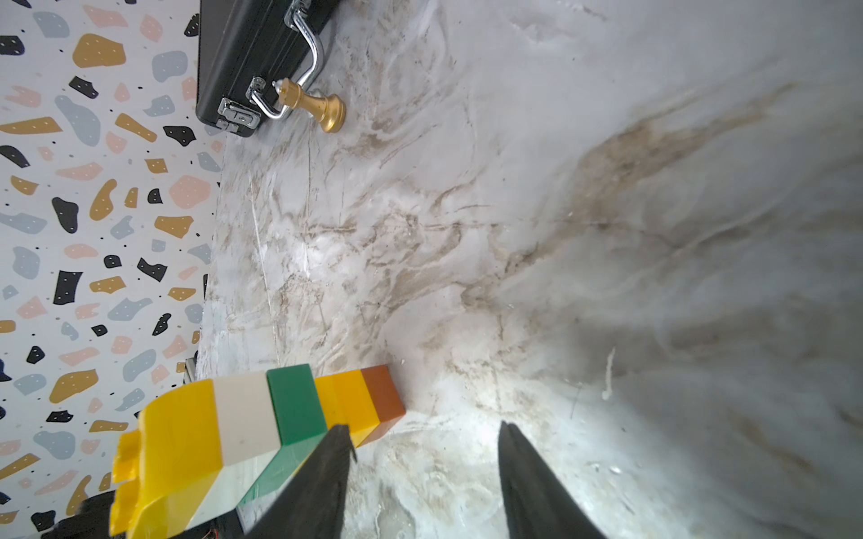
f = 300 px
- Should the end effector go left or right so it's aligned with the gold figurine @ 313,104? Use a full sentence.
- Relative to the gripper, the gold figurine @ 313,104 is on the left.
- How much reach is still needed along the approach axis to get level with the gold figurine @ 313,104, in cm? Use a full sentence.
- The gold figurine @ 313,104 lies ahead of the gripper tips, along the gripper axis, by 20.2 cm.
